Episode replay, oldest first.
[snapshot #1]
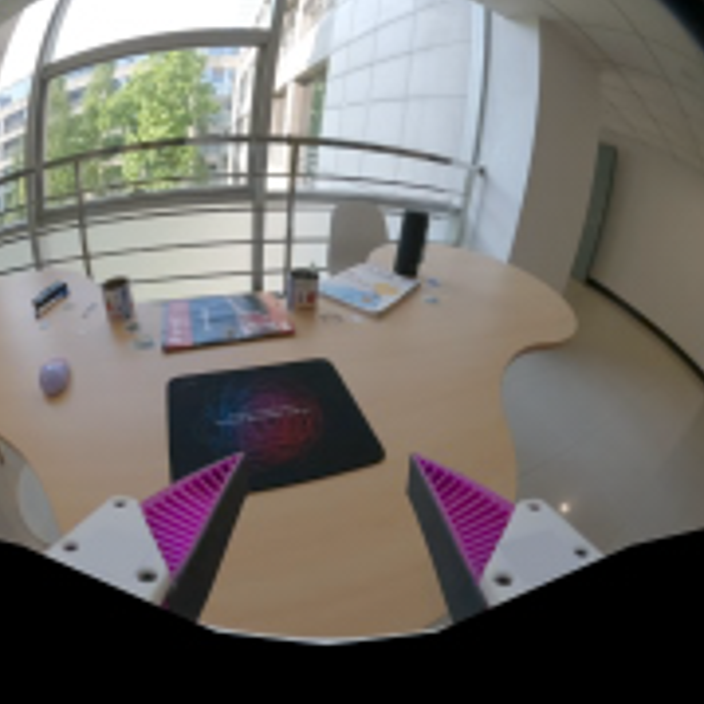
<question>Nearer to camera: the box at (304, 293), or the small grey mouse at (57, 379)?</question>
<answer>small grey mouse</answer>
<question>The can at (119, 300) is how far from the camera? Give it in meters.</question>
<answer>0.62</answer>
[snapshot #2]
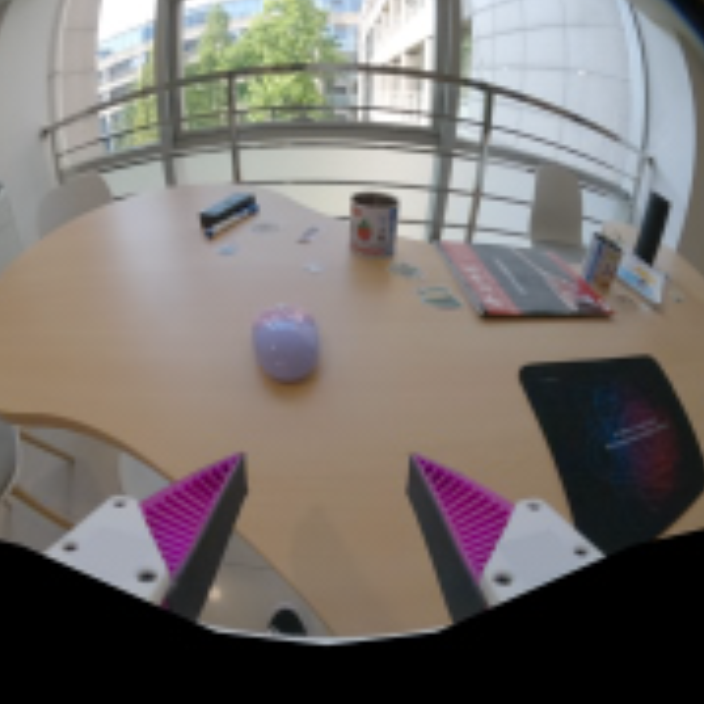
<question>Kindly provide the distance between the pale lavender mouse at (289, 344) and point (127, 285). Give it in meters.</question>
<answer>0.32</answer>
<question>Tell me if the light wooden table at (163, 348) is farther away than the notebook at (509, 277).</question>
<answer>No.</answer>
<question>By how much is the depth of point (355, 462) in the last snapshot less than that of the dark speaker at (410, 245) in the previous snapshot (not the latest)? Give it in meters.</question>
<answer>0.75</answer>
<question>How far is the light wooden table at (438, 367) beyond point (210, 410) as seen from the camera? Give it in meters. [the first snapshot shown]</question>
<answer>0.19</answer>
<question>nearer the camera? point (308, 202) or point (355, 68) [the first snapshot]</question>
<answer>point (308, 202)</answer>
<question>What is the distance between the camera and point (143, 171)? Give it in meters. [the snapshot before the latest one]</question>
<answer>1.48</answer>
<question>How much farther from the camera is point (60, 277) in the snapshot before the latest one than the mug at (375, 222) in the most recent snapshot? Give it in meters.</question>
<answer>0.33</answer>
